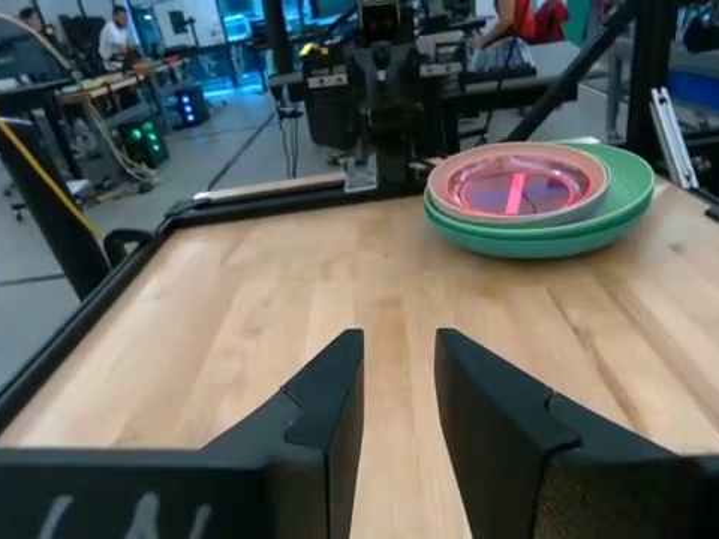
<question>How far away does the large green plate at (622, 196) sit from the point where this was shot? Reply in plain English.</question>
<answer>I'd say 0.5 m.</answer>
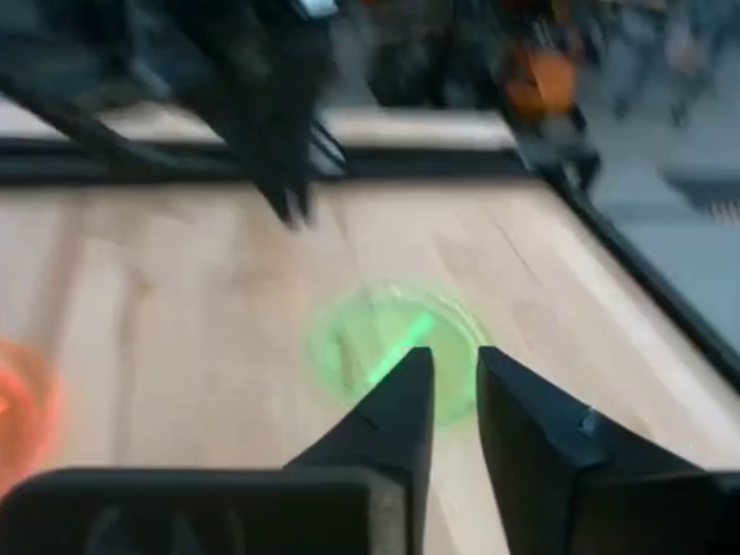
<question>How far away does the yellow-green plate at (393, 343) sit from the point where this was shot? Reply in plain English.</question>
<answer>I'd say 0.4 m.</answer>
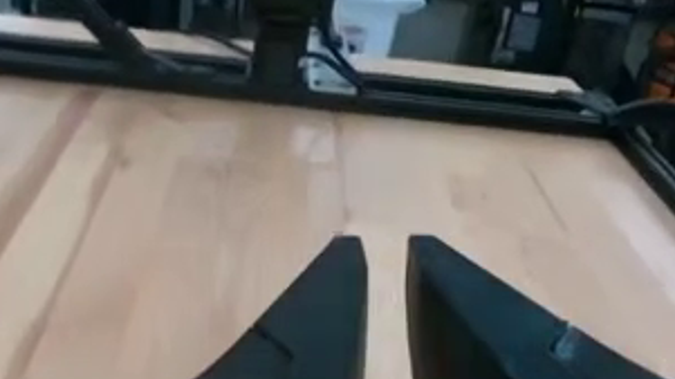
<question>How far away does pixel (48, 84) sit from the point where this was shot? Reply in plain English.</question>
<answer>I'd say 0.7 m.</answer>
